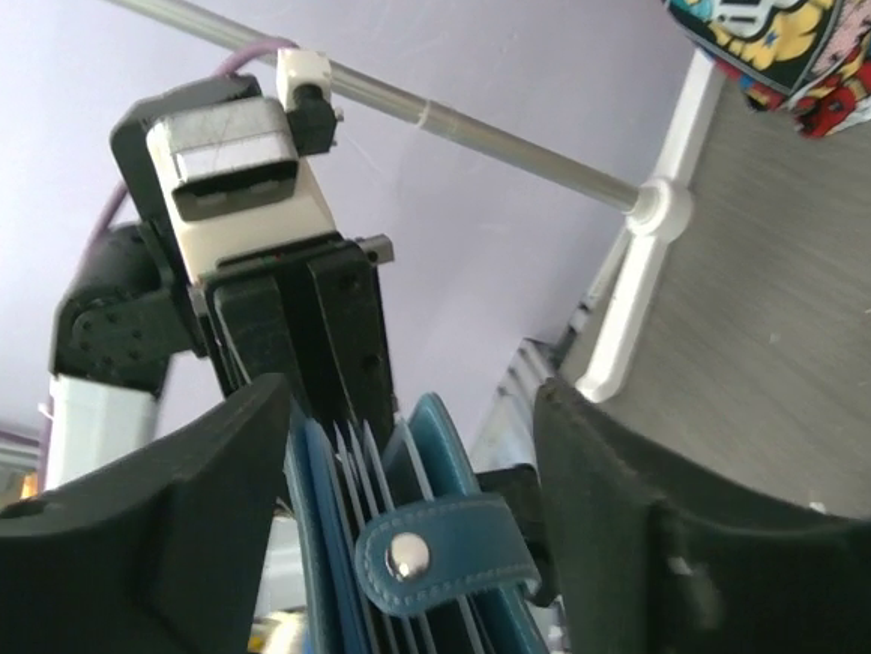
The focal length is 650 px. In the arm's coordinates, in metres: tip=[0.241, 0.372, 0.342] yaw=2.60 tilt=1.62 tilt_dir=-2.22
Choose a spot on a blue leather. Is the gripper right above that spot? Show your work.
Blue leather: at (466, 525)
Spot straight below the gripper: right of the image
Gap right in the image ≈ -0.019 m
Gap up in the image ≈ -0.019 m
Image right, in the arm's axes = (cos(yaw), sin(yaw)) = (cos(2.60), sin(2.60)) = (-0.857, 0.516)
Image up, in the arm's axes = (-sin(yaw), cos(yaw)) = (-0.516, -0.857)
Move = gap right × image right + gap up × image up = -0.019 × (-0.857, 0.516) + (-0.019) × (-0.516, -0.857) = (0.026, 0.006) m
Goal = tip + move = (0.241, 0.372) + (0.026, 0.006) = (0.267, 0.378) m
Distance to move = √(0.026² + 0.006²) = 0.027 m
Lined up (within 0.02 m)? 0.027 ≥ 0.02, so no
